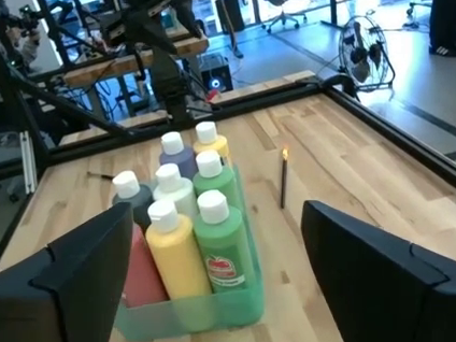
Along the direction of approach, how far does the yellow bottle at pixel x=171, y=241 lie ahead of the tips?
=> 19.2 cm
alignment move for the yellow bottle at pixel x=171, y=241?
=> left by 3.2 cm / down by 13.7 cm
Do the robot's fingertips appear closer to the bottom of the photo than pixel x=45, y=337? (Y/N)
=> N
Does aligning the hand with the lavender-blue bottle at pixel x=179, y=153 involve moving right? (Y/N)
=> N
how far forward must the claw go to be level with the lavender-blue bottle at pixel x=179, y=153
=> 35.3 cm
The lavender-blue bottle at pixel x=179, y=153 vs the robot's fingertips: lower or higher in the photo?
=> higher
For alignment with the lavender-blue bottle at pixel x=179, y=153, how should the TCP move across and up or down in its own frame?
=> left by 3.1 cm / down by 10.4 cm
